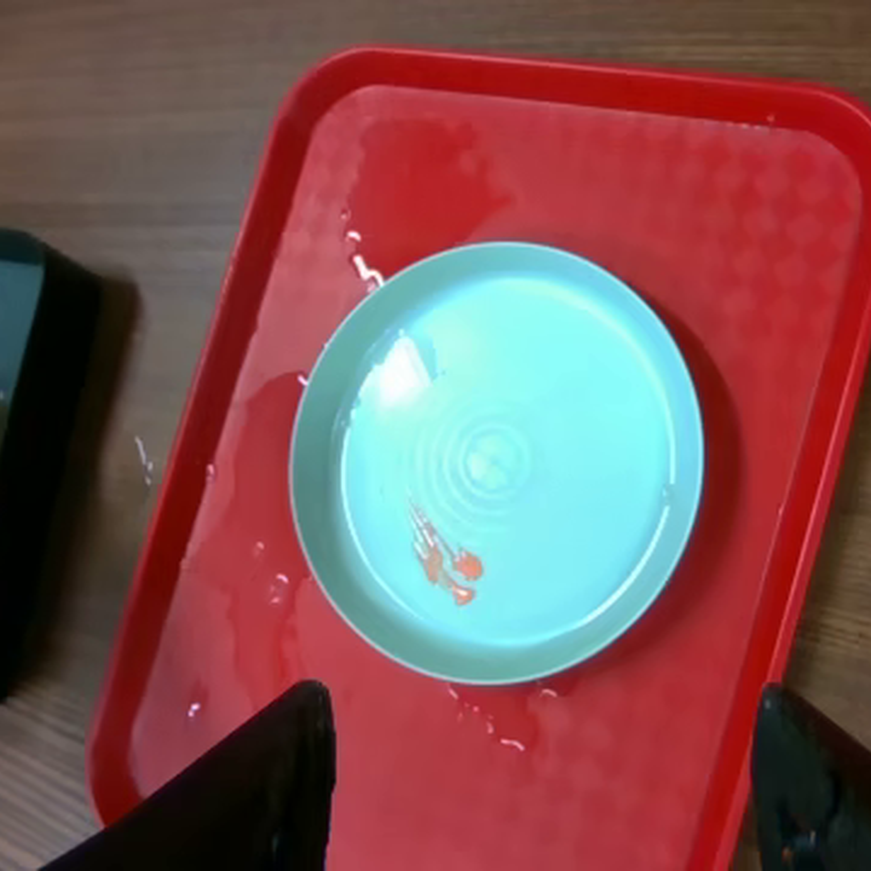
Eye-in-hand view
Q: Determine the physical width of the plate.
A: 18.5 centimeters
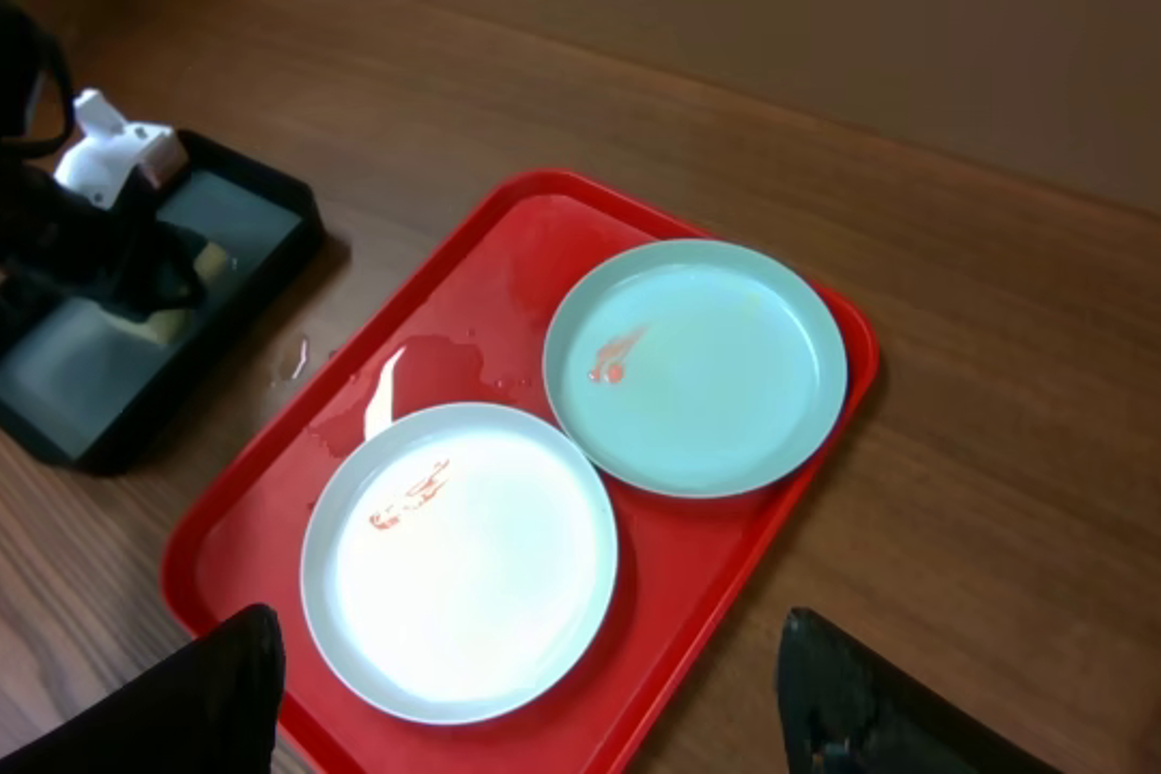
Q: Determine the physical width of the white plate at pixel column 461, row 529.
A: 18.3 centimeters
